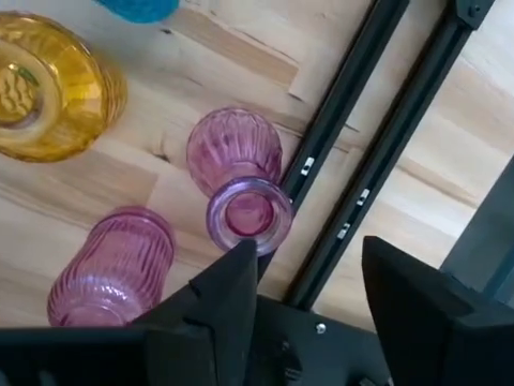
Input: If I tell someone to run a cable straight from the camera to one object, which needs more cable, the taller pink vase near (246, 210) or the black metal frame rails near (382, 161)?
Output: The black metal frame rails
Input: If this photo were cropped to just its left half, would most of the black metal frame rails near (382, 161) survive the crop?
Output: No
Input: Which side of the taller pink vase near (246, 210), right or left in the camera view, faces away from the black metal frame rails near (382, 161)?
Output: Left
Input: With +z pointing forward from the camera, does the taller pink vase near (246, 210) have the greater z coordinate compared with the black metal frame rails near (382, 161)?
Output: No
